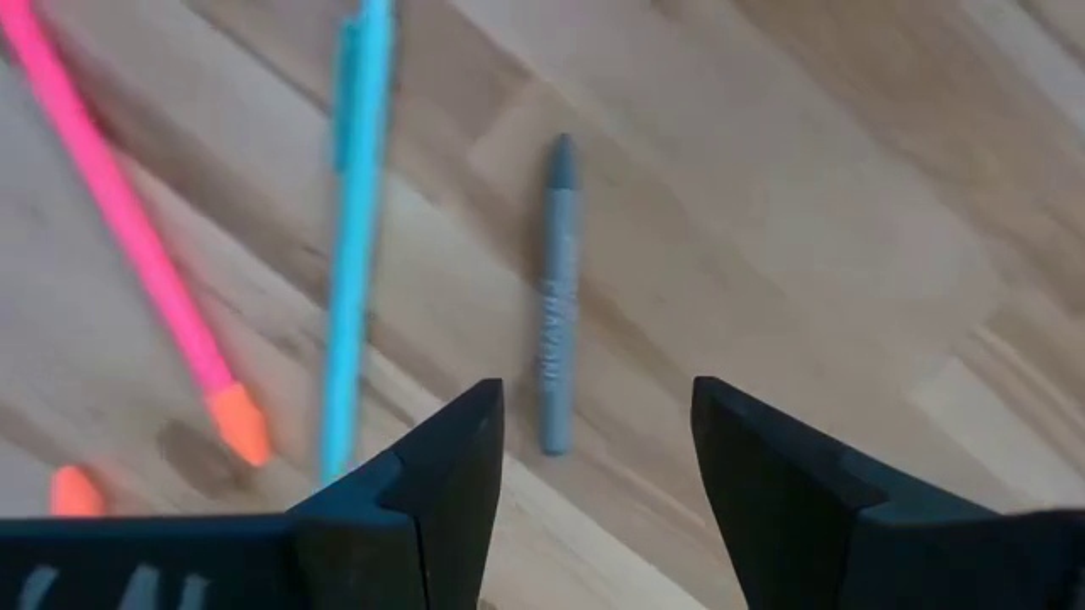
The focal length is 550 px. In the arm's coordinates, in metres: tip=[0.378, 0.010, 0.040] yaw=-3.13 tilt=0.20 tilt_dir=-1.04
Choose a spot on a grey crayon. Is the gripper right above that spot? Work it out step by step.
Grey crayon: pixel (555, 290)
Going straight down, the gripper lands at: (607, 339)
Offset right in the picture ≈ -0.015 m
Offset up in the picture ≈ 0.014 m
Picture right, in the arm's axes = (cos(yaw), sin(yaw)) = (cos(-3.13), sin(-3.13)) = (-1.000, -0.012)
Picture up, in the arm's axes = (-sin(yaw), cos(yaw)) = (0.012, -1.000)
Move = offset right × picture right + offset up × picture up = -0.015 × (-1.000, -0.012) + 0.014 × (0.012, -1.000) = (0.015, -0.014) m
Goal = tip + move = (0.378, 0.010) + (0.015, -0.014) = (0.393, -0.004) m
Length of the move = √(0.015² + (-0.014)²) = 0.021 m
Lined up (within 0.02 m)? 0.021 ≥ 0.02, so no
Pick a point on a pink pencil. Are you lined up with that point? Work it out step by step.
Pink pencil: pixel (136, 238)
Going straight down, the gripper lands at: (607, 339)
Offset right in the picture ≈ -0.133 m
Offset up in the picture ≈ 0.029 m
Picture right, in the arm's axes = (cos(yaw), sin(yaw)) = (cos(-3.13), sin(-3.13)) = (-1.000, -0.012)
Picture up, in the arm's axes = (-sin(yaw), cos(yaw)) = (0.012, -1.000)
Move = offset right × picture right + offset up × picture up = -0.133 × (-1.000, -0.012) + 0.029 × (0.012, -1.000) = (0.133, -0.027) m
Goal = tip + move = (0.378, 0.010) + (0.133, -0.027) = (0.511, -0.017) m
Length of the move = √(0.133² + (-0.027)²) = 0.136 m
Lined up (within 0.02 m)? 0.136 ≥ 0.02, so no
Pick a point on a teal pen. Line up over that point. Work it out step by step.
Teal pen: pixel (353, 238)
Going straight down, the gripper lands at: (607, 339)
Offset right in the picture ≈ -0.070 m
Offset up in the picture ≈ 0.029 m
Picture right, in the arm's axes = (cos(yaw), sin(yaw)) = (cos(-3.13), sin(-3.13)) = (-1.000, -0.012)
Picture up, in the arm's axes = (-sin(yaw), cos(yaw)) = (0.012, -1.000)
Move = offset right × picture right + offset up × picture up = -0.070 × (-1.000, -0.012) + 0.029 × (0.012, -1.000) = (0.070, -0.028) m
Goal = tip + move = (0.378, 0.010) + (0.070, -0.028) = (0.448, -0.018) m
Length of the move = √(0.070² + (-0.028)²) = 0.075 m
Already lined up (within 0.02 m)? 0.075 ≥ 0.02, so no
